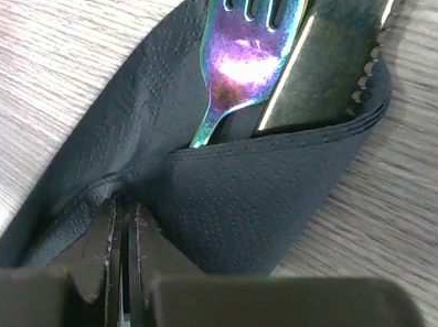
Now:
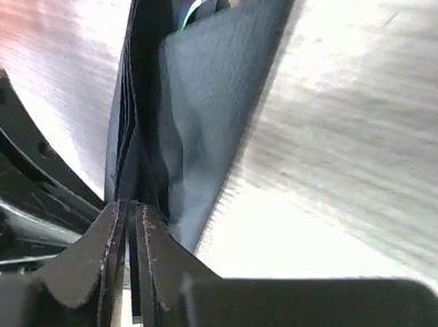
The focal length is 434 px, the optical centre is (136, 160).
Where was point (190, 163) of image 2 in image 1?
hidden
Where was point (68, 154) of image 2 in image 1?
out of view
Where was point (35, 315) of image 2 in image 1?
on the gripper
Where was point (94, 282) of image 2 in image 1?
on the gripper
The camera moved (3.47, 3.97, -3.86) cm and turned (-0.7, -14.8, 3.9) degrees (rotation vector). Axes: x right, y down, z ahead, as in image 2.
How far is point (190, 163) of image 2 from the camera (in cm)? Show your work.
Match in image 1: hidden, so can't triangulate
Depth ≈ 16.8 cm
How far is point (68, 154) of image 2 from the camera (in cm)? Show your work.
Match in image 1: out of view, so can't triangulate
Depth ≈ 28.7 cm
